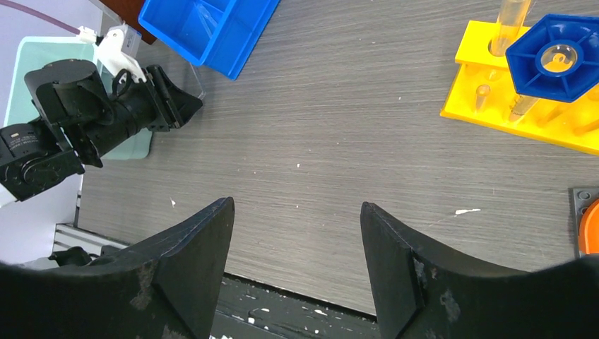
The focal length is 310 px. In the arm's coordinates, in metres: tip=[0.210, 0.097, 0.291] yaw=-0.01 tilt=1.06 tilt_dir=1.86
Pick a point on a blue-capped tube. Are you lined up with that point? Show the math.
Blue-capped tube: pixel (558, 60)
Where the gripper would land if lowered vertically: (399, 204)
Offset right in the image ~ 0.130 m
Offset up in the image ~ 0.090 m
Image right, in the arm's axes = (cos(yaw), sin(yaw)) = (cos(-0.01), sin(-0.01)) = (1.000, -0.010)
Image up, in the arm's axes = (-sin(yaw), cos(yaw)) = (0.010, 1.000)
Move = offset right * image right + offset up * image up = 0.130 * (1.000, -0.010) + 0.090 * (0.010, 1.000) = (0.131, 0.089) m
New position = tip + move = (0.210, 0.097) + (0.131, 0.089) = (0.341, 0.186) m
Length of the move = sqrt(0.131**2 + 0.089**2) = 0.158 m
Lined up (within 0.02 m)? 0.158 >= 0.02, so no
